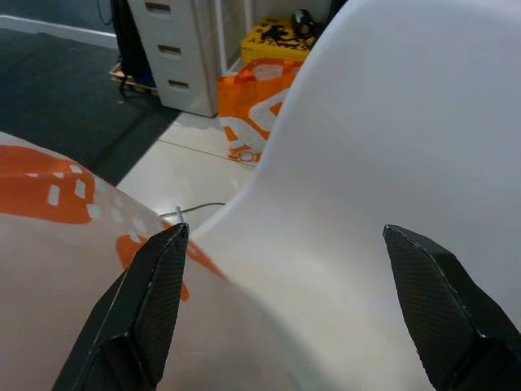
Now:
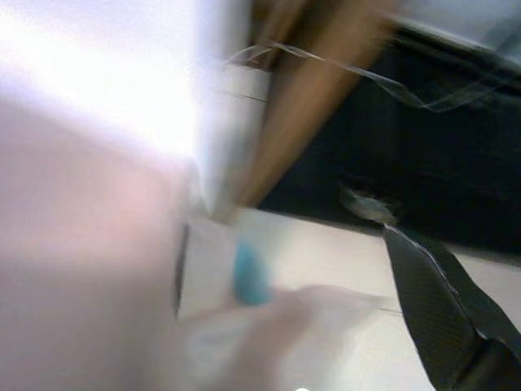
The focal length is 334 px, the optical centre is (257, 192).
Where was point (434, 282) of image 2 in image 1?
on the gripper
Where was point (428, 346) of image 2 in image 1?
on the gripper
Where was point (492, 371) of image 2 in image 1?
on the gripper
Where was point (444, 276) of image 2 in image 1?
on the gripper
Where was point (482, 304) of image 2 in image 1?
on the gripper
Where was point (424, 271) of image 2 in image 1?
on the gripper
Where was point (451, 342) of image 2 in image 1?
on the gripper
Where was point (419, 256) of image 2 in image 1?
on the gripper
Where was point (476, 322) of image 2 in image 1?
on the gripper
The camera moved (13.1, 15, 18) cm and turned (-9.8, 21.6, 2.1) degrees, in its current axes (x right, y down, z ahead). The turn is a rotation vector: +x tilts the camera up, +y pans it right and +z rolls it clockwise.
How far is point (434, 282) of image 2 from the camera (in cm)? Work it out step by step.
Match in image 1: it moves with the camera, so can't triangulate
Depth ≈ 8.0 cm
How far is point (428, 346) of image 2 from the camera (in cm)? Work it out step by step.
Match in image 1: it moves with the camera, so can't triangulate
Depth ≈ 8.2 cm
